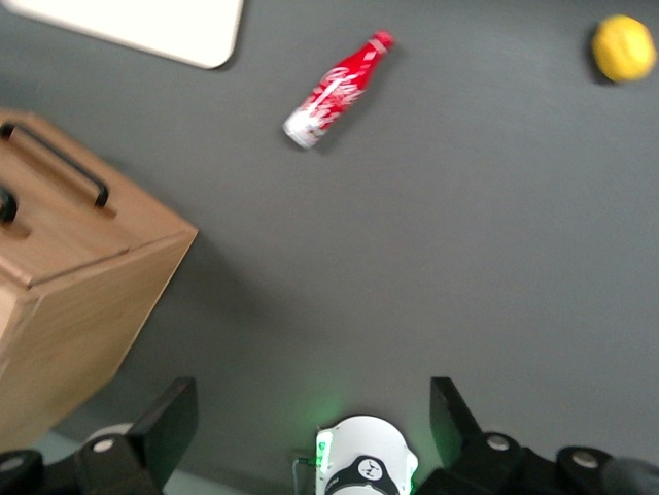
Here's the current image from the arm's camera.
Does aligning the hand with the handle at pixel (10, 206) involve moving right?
no
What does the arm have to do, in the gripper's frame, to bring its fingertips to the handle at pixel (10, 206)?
left 0.328m / up 0.063m / forward 0.262m
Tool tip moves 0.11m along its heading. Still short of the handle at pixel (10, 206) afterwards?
yes
